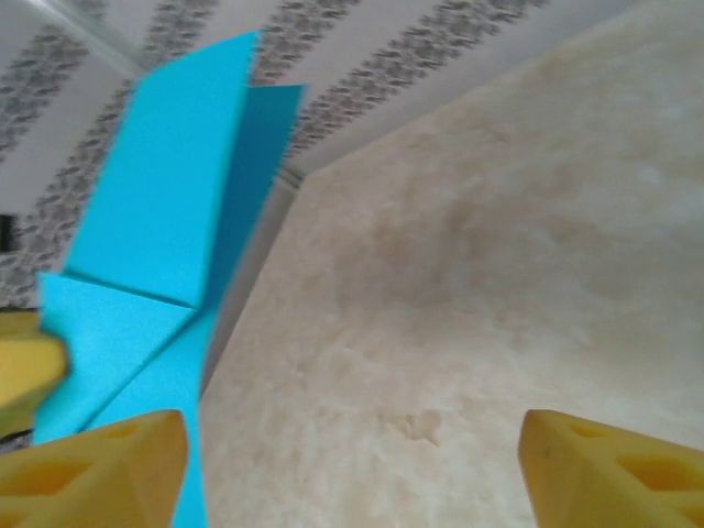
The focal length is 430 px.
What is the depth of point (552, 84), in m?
0.446
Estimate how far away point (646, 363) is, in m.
0.255
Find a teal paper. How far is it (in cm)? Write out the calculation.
Pixel: (145, 235)
Edges: (132, 291), (185, 57)
Span in the image = sqrt((185 - 132)^2 + (291 - 57)^2) = 240 px
Physical span: about 9.9 cm
Depth = focal length * physical span / span in the image = 430 * 9.9 / 240 = 17.7 cm
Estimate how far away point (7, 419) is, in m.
0.180
